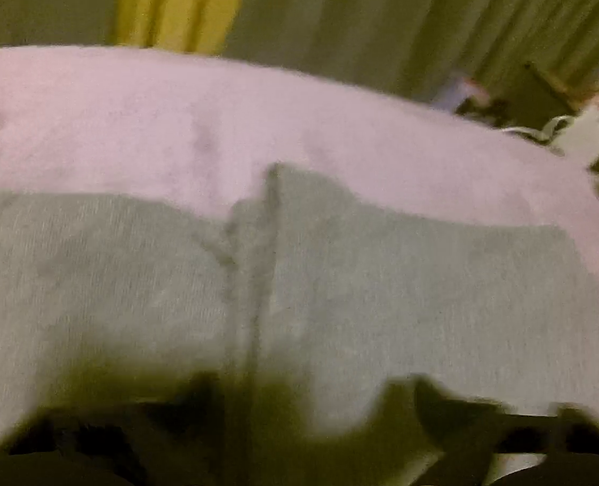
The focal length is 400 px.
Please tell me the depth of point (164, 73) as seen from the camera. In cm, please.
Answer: 31 cm
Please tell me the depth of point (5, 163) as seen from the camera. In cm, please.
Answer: 19 cm
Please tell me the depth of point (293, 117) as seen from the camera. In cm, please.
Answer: 32 cm
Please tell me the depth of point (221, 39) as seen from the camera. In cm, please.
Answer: 94 cm
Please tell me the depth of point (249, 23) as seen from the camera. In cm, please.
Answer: 93 cm
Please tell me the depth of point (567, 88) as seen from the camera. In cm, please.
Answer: 111 cm
